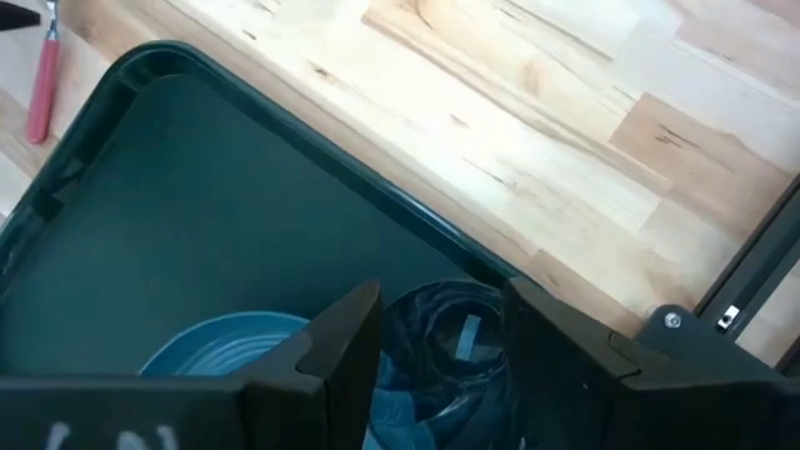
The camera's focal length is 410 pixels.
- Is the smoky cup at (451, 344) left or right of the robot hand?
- Right
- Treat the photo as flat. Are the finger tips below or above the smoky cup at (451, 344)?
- Above
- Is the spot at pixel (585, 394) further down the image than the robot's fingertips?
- Yes
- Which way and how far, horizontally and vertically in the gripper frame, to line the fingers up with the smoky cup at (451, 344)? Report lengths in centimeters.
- Right 2.4 centimeters and down 12.3 centimeters
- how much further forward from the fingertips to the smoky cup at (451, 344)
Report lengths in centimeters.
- Around 14.5 centimeters
